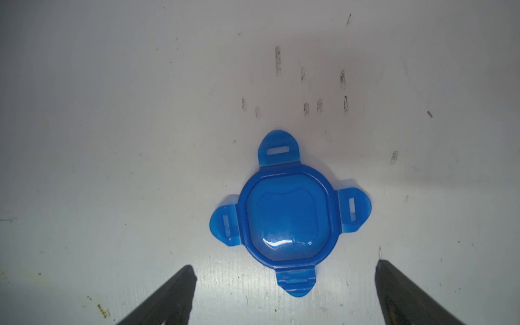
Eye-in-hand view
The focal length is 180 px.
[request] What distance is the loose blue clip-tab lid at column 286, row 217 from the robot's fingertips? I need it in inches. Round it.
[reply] Looks like 2 inches.
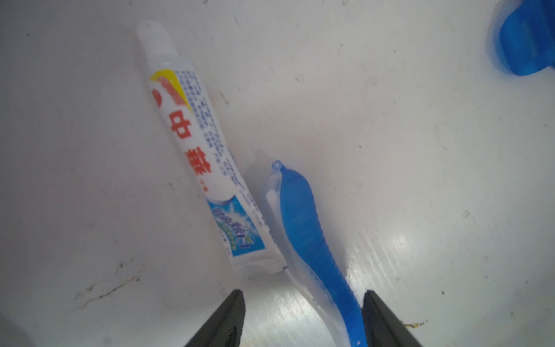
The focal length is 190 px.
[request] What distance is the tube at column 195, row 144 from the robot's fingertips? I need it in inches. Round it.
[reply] Looks like 3 inches.
